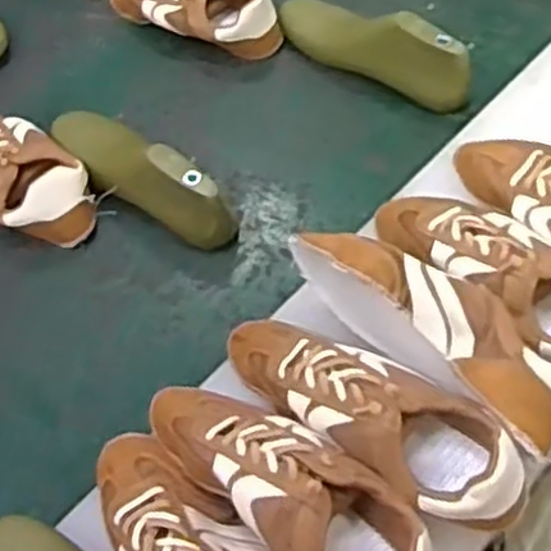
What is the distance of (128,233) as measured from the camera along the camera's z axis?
34.24 inches

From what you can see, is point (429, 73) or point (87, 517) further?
point (429, 73)

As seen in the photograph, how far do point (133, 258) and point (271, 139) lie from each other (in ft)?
0.696

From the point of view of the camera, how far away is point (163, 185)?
0.842 m

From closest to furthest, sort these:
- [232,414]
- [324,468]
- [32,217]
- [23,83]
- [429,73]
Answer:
[324,468] < [232,414] < [32,217] < [429,73] < [23,83]

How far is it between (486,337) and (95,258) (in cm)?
40.8

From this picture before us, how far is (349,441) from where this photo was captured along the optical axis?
2.099 ft

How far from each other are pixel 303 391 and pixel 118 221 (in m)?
0.321

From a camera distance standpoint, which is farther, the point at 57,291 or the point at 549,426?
the point at 57,291

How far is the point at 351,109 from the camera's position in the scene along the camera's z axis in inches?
37.54

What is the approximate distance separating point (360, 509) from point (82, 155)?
0.463 meters

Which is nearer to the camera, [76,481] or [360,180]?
[76,481]

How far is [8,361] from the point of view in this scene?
0.786m

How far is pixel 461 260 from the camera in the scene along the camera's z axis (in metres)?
0.716

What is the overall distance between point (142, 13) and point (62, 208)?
33.3cm

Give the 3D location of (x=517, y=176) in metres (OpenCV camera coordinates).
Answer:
(0.220, -0.093, 0.785)

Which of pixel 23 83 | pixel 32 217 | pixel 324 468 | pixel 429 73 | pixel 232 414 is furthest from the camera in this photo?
pixel 23 83

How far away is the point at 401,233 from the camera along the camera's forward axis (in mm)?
761

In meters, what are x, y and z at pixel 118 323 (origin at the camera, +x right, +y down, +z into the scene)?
(-0.155, 0.047, 0.812)

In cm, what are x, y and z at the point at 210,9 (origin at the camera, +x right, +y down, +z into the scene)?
(-7.9, -32.7, 98.7)

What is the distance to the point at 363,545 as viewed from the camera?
650 mm

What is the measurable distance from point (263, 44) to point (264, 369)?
475 millimetres

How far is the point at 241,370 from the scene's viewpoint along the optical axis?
714 mm
